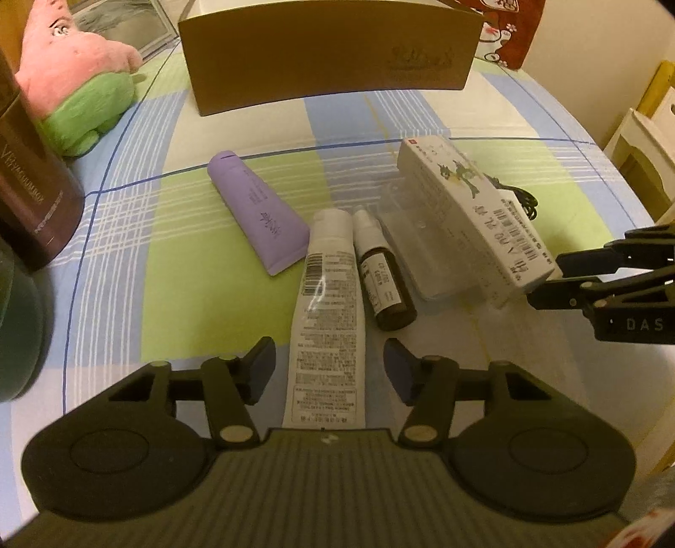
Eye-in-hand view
From where the camera stands, is the dark small bottle seen at column 386, row 289 or the purple tube seen at column 260, row 217 closer?
dark small bottle
From where the camera stands, is the white tube seen at column 327, row 333 or the spot at column 517, row 197 closer?
white tube seen at column 327, row 333
From where the camera stands, is the spot at column 537, row 108 or the white medicine carton seen at column 477, row 211 closer?
white medicine carton seen at column 477, row 211
From where the camera stands, is the spot at column 276, row 319 or the spot at column 166, row 42 closer?
spot at column 276, row 319
